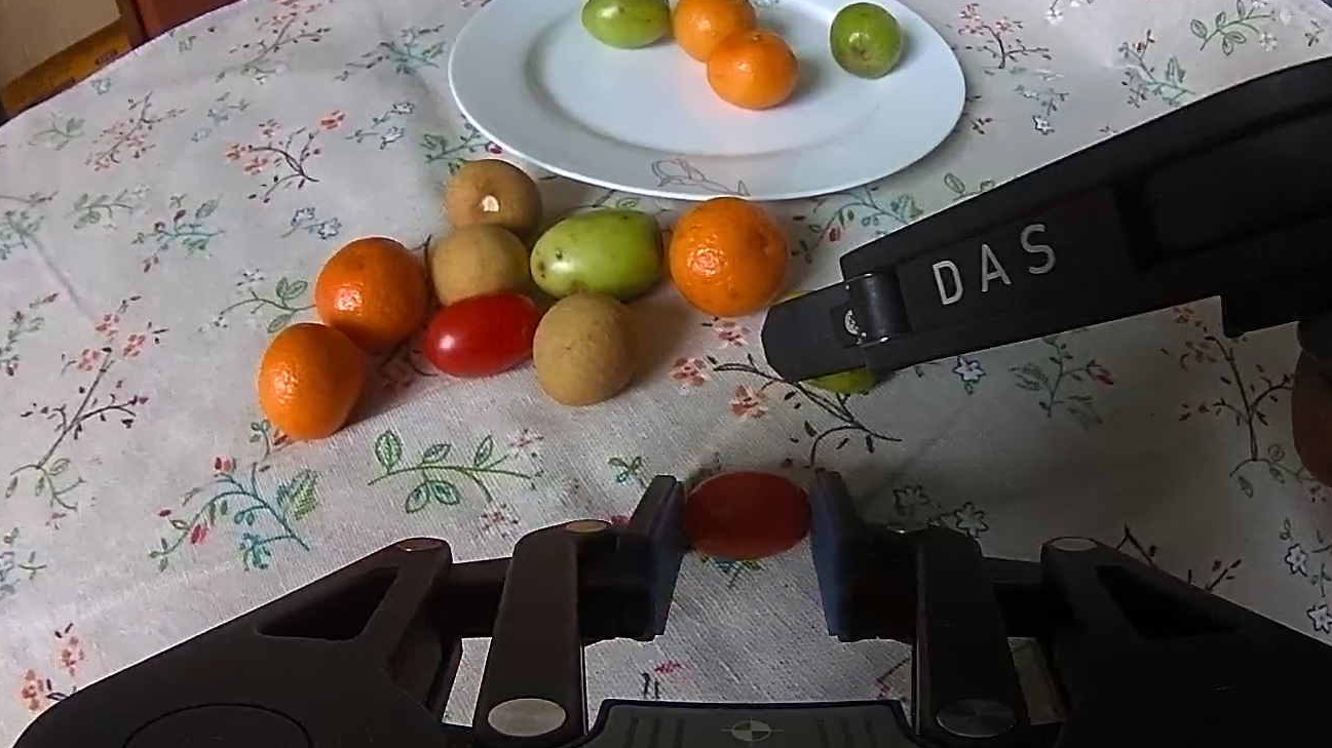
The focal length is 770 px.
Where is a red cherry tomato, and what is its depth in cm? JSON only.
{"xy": [481, 335], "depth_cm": 18.1}
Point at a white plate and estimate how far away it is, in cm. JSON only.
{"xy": [635, 121], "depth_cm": 26.4}
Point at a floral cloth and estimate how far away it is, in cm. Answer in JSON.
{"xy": [132, 237], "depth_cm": 21.4}
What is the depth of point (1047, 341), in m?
0.21
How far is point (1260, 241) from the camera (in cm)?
6.4
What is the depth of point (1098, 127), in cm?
29.9
